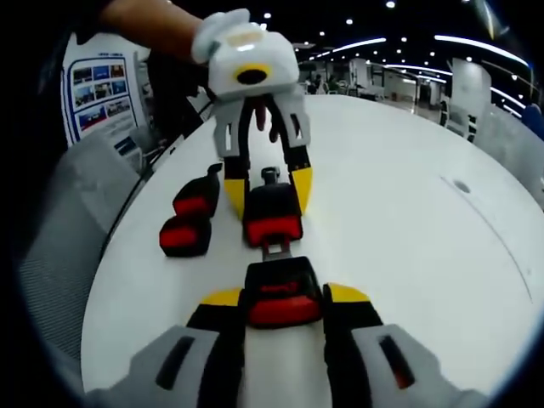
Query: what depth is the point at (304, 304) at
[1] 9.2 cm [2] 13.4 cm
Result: [1] 9.2 cm
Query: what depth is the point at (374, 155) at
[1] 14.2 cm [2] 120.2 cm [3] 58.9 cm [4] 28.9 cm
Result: [4] 28.9 cm
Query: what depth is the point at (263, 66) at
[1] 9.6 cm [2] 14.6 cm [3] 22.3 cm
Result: [1] 9.6 cm
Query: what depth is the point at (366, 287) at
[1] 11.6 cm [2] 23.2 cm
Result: [1] 11.6 cm
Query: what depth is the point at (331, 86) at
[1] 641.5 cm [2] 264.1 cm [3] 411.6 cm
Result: [3] 411.6 cm
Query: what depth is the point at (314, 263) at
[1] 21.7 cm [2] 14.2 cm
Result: [2] 14.2 cm
